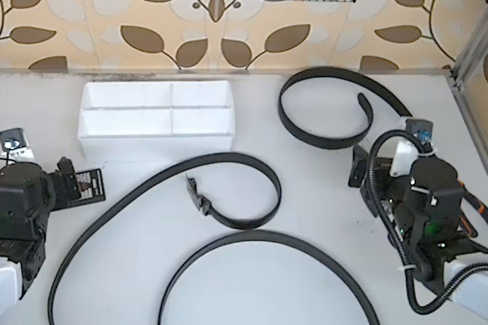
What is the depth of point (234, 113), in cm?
106.0
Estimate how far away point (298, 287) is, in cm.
90.6
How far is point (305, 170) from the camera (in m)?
1.055
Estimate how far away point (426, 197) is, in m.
0.672
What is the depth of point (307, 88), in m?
1.203
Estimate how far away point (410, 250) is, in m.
0.676
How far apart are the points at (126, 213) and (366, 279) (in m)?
0.452
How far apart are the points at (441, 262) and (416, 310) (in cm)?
6.6
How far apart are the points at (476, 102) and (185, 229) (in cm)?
78.4
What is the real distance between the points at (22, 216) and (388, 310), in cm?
61.4
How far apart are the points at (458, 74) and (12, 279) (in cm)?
111.2
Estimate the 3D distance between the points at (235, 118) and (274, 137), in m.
0.121
